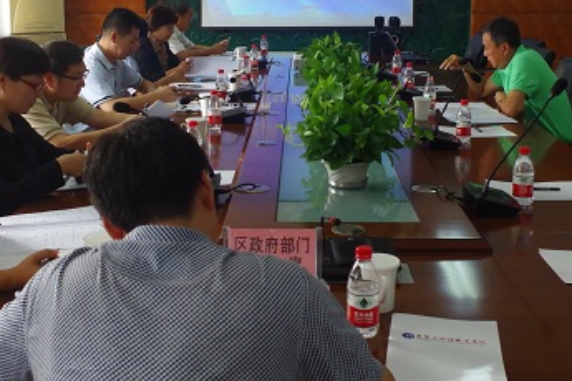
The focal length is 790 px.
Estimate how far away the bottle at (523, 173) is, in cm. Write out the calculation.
Edges: (525, 145), (522, 208)
Physical span parallel to the image plane ≈ 18.6 cm
Span in pixels = √((525 - 522)² + (208 - 145)²) = 63 px
Distance from the camera = focal length · physical span / span in pixels = 790 · 18.6 / 63 = 233.2 cm
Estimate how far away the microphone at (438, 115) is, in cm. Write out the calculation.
Edges: (428, 72), (433, 149)
Physical span parallel to the image plane ≈ 30.8 cm
Span in pixels = √((433 - 428)² + (149 - 72)²) = 77 px
Distance from the camera = focal length · physical span / span in pixels = 790 · 30.8 / 77 = 316.0 cm
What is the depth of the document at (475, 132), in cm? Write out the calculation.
Edges: (442, 131), (514, 132)
Physical span parallel to the image plane ≈ 31.8 cm
Span in pixels = √((514 - 442)² + (132 - 131)²) = 72 px
Distance from the camera = focal length · physical span / span in pixels = 790 · 31.8 / 72 = 348.9 cm
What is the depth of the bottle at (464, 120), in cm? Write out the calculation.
Edges: (464, 98), (464, 147)
Physical span parallel to the image plane ≈ 20.3 cm
Span in pixels = 147 - 98 = 49 px
Distance from the camera = focal length · physical span / span in pixels = 790 · 20.3 / 49 = 327.3 cm
